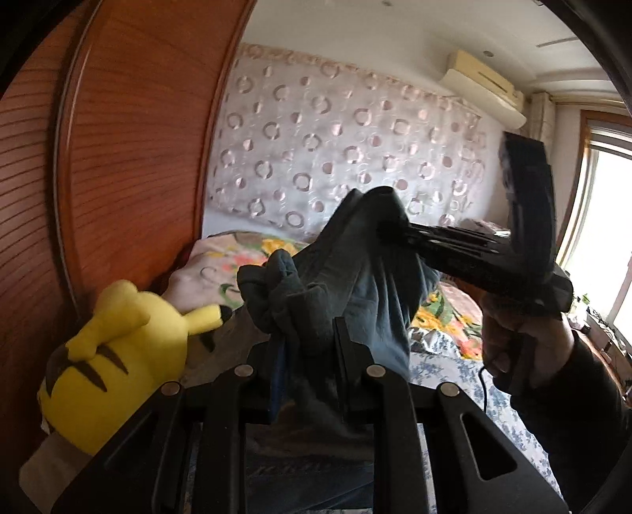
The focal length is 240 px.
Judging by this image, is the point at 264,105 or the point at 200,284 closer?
the point at 200,284

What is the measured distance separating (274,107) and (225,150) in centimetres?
51.5

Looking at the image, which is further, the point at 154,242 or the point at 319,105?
the point at 319,105

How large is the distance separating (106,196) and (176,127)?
0.341 m

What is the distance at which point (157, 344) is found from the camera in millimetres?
337

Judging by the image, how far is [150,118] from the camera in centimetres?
45.9

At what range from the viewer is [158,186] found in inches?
24.42

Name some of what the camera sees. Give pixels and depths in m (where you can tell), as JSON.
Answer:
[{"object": "yellow plush toy", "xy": [118, 356], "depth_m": 0.270}, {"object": "blue-grey pants", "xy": [355, 277]}]

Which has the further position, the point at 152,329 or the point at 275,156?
the point at 275,156

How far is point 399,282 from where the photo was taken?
0.181m

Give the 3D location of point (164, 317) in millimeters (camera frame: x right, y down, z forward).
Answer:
(-262, 93, 381)

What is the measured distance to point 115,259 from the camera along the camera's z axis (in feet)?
1.622

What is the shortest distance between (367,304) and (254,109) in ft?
6.293

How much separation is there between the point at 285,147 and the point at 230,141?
44.7 centimetres

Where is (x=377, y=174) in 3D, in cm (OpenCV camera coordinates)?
(52.6, -70.1, 174.1)

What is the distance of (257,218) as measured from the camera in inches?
76.46

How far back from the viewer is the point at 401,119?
1525mm

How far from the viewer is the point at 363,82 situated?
4.650 ft
